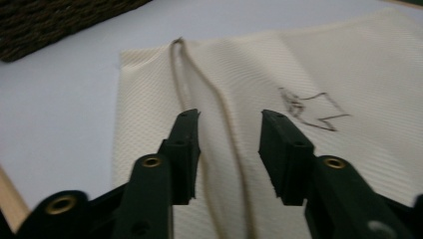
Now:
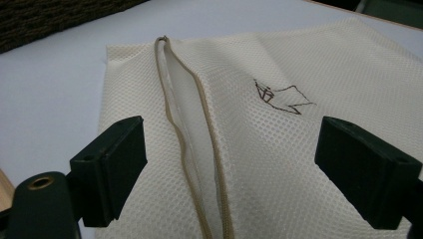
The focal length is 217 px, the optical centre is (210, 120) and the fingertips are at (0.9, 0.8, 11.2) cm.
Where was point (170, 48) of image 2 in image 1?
[186, 51]
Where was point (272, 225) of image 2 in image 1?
out of view
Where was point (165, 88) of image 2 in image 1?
[182, 99]
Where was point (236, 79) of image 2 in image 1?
[259, 86]
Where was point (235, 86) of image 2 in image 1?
[258, 95]
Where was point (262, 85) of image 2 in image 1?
[288, 92]
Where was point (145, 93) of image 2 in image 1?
[161, 104]
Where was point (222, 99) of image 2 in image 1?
[245, 113]
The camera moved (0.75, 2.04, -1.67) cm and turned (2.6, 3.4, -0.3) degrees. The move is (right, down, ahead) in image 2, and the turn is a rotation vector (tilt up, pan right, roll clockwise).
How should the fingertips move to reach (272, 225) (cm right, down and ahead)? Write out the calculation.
Match in image 1: out of view, so can't triangulate
Depth by eye: about 12.3 cm
Right of the camera = (x - centre x) * depth / focal length = (272 - 210) * 12.3 / 217 = 3.5 cm
Down from the camera = (y - centre y) * depth / focal length = (225 - 120) * 12.3 / 217 = 6.0 cm
Offset = (right, down, depth) - fingertips = (3.5, 6.0, 12.3) - (0.9, 0.8, 11.2) = (2.6, 5.2, 1.1) cm
Between the fingers? no
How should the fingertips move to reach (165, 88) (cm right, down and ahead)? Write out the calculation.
Match in image 1: (182, 99)
Lens distortion: small
With the camera's turn undone = (182, 99) rotated by (-2.6, -3.4, 0.3) degrees = (169, 109)
Parallax in y = 109 - 88 = 21 px
Pixels from centre = 109 - 120 = -11 px
Depth = (focal length * move down - pixels from centre * move ahead) / parallax = (217 * 2.04 - (-11) * (-1.67)) / 21 = (442.68 - 18.37) / 21 = 424.31 / 21 = 20.2 cm
Right of the camera = (x - centre x) * depth / focal length = (165 - 210) * 20.2 / 217 = -4.2 cm
Down from the camera = (y - centre y) * depth / focal length = (88 - 120) * 20.2 / 217 = -3.0 cm
Offset = (right, down, depth) - fingertips = (-4.2, -3.0, 20.2) - (0.9, 0.8, 11.2) = (-5.1, -3.8, 9.0) cm
Between the fingers? no
